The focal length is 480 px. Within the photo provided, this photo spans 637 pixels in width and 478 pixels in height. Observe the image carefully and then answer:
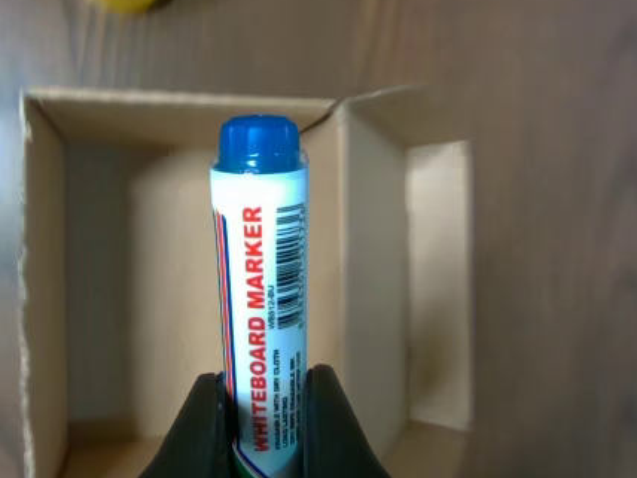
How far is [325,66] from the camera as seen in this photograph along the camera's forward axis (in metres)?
0.331

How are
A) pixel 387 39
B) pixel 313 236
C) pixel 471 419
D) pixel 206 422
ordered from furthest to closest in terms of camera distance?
pixel 471 419
pixel 387 39
pixel 313 236
pixel 206 422

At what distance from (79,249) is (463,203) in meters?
0.252

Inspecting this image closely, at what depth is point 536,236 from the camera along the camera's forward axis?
15.48 inches

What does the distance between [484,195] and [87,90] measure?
11.27 inches

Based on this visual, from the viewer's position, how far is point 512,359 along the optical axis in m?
0.387

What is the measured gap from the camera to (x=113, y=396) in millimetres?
281

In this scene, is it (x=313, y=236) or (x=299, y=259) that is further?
(x=313, y=236)

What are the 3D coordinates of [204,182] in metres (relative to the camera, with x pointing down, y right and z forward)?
(-0.036, -0.072, 0.299)

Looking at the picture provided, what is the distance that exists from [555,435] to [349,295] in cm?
26.8

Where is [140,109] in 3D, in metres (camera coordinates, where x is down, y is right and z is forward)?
(-0.058, -0.079, 0.207)

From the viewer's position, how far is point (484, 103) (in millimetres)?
376

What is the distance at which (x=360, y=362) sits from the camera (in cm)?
25.3

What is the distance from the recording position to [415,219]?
1.159 feet

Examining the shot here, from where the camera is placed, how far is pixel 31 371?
19.0 centimetres

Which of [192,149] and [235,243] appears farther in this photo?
[192,149]

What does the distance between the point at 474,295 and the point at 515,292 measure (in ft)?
0.123

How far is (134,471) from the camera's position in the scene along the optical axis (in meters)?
0.270

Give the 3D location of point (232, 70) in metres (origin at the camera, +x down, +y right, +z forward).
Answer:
(-0.109, -0.056, 0.308)

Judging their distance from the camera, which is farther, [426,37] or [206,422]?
[426,37]

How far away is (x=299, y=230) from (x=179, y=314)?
0.241 m

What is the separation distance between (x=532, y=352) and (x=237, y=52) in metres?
0.310

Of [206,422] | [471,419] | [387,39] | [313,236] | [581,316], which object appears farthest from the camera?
[581,316]
